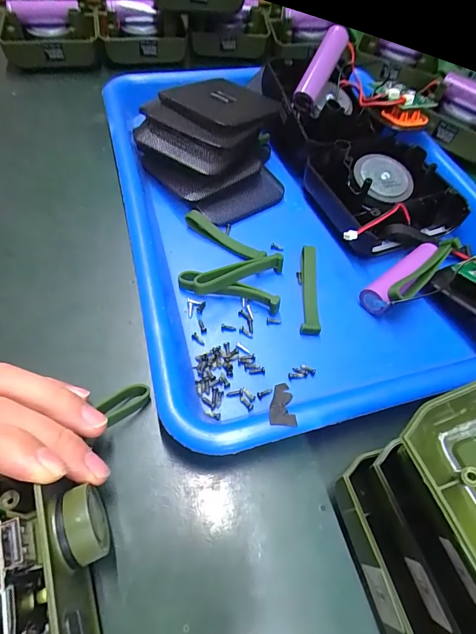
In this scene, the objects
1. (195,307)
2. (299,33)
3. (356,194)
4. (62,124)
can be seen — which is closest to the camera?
(195,307)

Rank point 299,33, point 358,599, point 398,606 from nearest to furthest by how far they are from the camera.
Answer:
point 398,606, point 358,599, point 299,33

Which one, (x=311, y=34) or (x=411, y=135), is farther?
(x=311, y=34)

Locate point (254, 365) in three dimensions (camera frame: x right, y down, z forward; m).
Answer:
(0.009, 0.027, 0.204)

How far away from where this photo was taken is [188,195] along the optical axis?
0.860 feet

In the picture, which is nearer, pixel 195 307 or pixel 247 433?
pixel 247 433

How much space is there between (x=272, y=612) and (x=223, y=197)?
9.45 inches

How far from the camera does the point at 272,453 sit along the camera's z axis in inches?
7.17

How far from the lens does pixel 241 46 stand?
16.65 inches

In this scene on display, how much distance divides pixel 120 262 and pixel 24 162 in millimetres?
146

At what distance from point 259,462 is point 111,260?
0.526 ft

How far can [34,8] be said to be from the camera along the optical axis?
0.355 metres

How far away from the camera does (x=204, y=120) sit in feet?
0.850

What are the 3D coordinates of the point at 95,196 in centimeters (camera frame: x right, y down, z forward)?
(-11.0, -9.3, 28.4)

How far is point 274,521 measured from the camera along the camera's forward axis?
16.7 centimetres

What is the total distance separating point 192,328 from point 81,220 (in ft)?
0.415

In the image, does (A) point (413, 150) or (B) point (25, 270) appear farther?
(A) point (413, 150)

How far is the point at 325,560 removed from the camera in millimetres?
159

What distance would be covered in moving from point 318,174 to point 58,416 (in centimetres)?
24.4

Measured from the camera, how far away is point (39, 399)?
15.1cm

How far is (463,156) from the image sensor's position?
1.086ft

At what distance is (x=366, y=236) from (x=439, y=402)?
0.533 feet

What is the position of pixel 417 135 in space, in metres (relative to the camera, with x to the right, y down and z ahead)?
(0.142, -0.144, 0.290)
